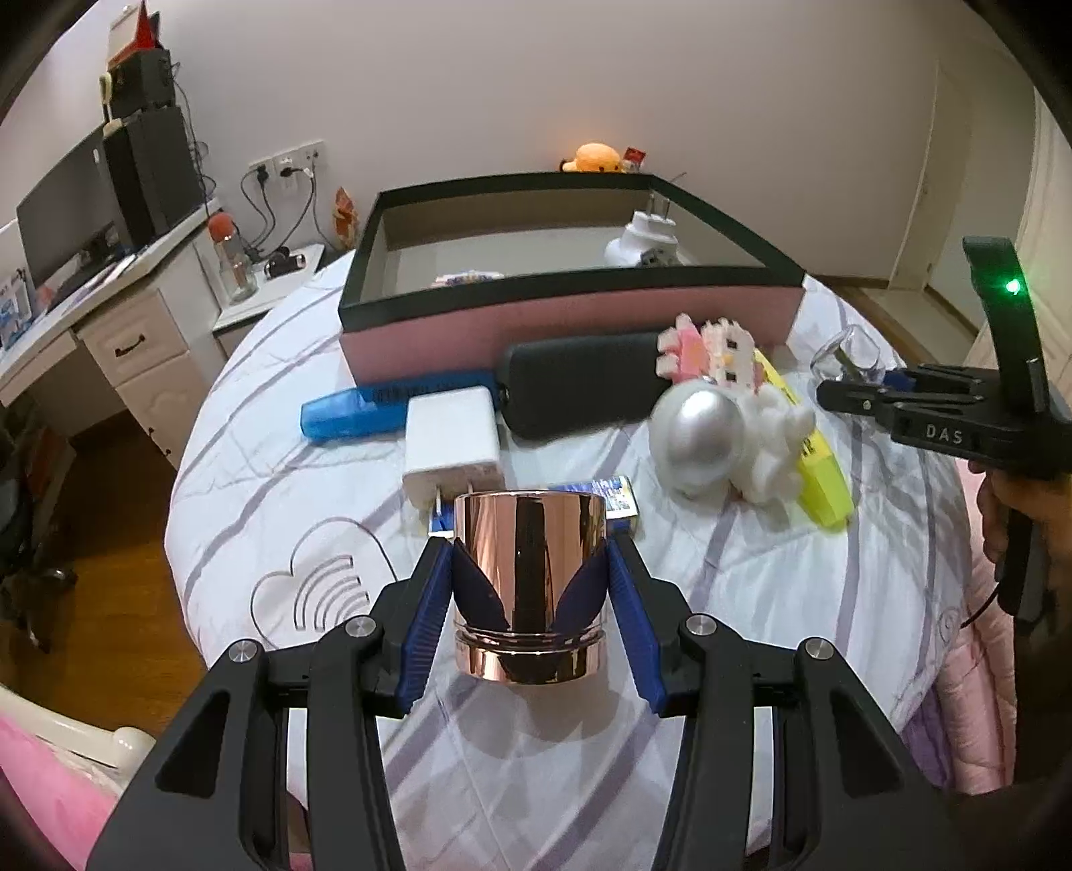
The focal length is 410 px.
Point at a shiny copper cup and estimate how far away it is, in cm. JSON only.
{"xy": [530, 555], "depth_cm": 9.5}
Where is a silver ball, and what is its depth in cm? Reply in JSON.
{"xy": [697, 427], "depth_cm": 15.0}
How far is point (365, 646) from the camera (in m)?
0.068
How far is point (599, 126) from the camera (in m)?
1.078
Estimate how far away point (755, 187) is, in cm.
135.6
